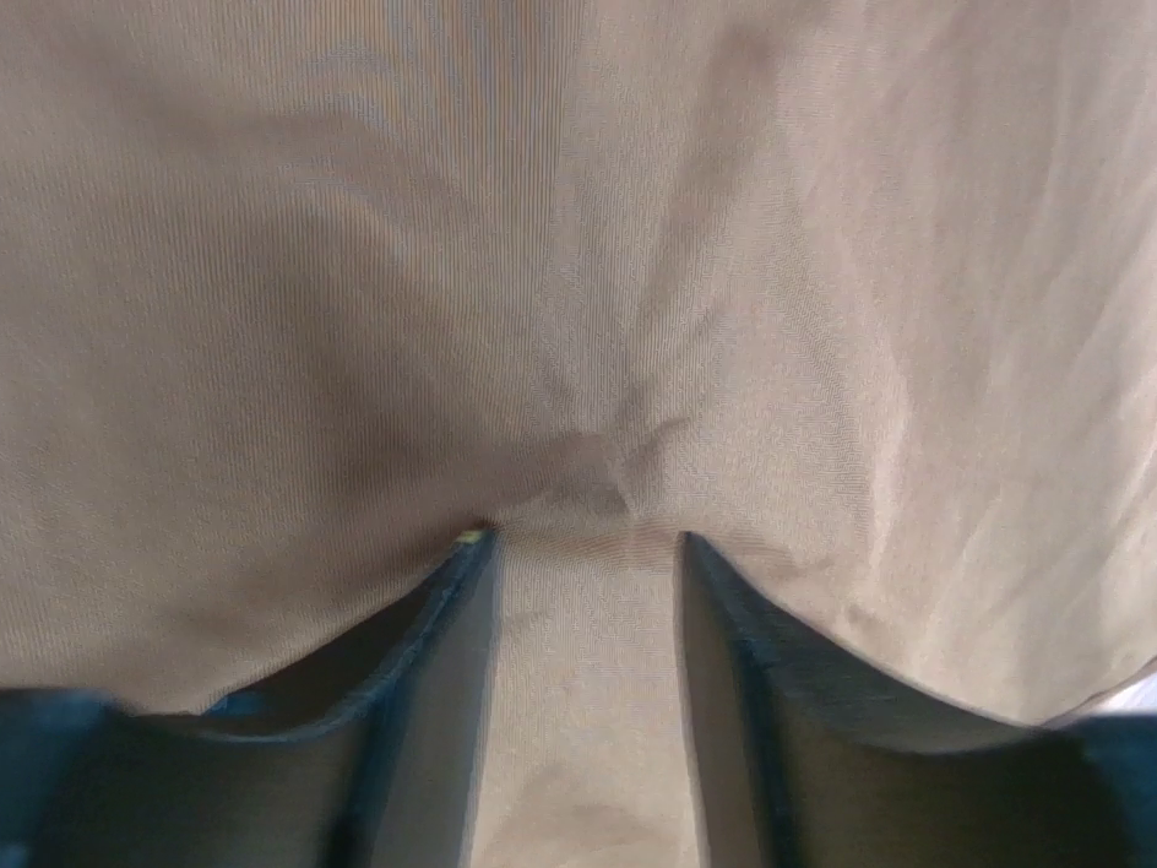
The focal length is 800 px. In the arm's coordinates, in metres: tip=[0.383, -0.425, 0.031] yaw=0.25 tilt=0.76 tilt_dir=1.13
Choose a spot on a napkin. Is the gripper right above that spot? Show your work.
Napkin: pixel (532, 239)
Going straight down, the gripper lands at: (551, 523)
Gap right in the picture ≈ -0.004 m
Gap up in the picture ≈ 0.056 m
Picture right, in the arm's axes = (cos(yaw), sin(yaw)) = (cos(0.25), sin(0.25)) = (0.969, 0.247)
Picture up, in the arm's axes = (-sin(yaw), cos(yaw)) = (-0.247, 0.969)
Move = gap right × picture right + gap up × picture up = -0.004 × (0.969, 0.247) + 0.056 × (-0.247, 0.969) = (-0.018, 0.053) m
Target = tip + move = (0.383, -0.425) + (-0.018, 0.053) = (0.365, -0.372) m
Distance to move = √((-0.018)² + 0.053²) = 0.056 m
Lined up (within 0.02 m)? 0.056 ≥ 0.02, so no
